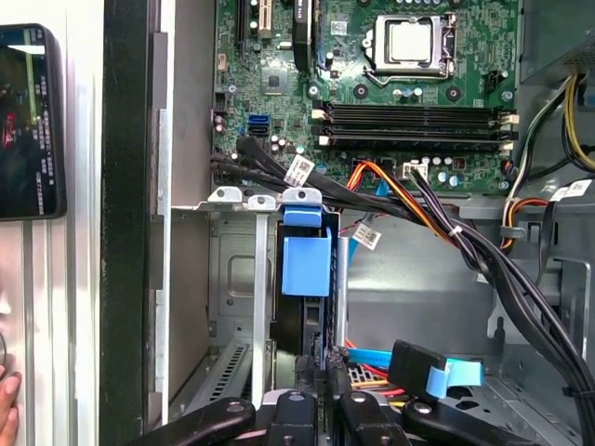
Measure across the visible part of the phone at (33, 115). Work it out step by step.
True span ≈ 16.5 cm
Edge pixels: (33, 24), (33, 218)
Span in pixels = 218 - 24 = 194 px
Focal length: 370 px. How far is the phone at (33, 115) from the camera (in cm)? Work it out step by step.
Depth = focal length · true span / span in pixels = 370 · 16.5 / 194 = 31.5 cm
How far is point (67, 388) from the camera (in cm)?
33.4
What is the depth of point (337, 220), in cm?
17.4
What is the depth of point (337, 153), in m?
0.30
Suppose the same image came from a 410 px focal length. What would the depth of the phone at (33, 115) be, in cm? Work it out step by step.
Depth = focal length · true span / span in pixels = 410 · 16.5 / 194 = 34.9 cm
